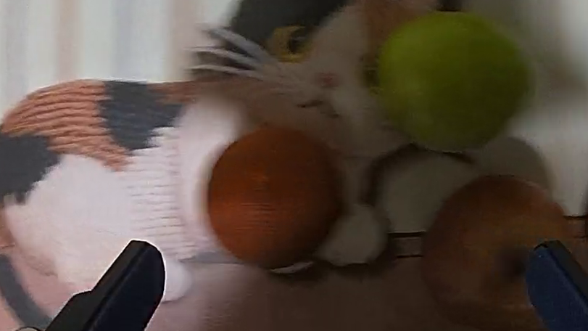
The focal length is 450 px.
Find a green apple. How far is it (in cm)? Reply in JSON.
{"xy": [450, 78], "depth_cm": 14.9}
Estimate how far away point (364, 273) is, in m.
0.20
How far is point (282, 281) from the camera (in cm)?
19.7
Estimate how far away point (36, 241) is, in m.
0.19
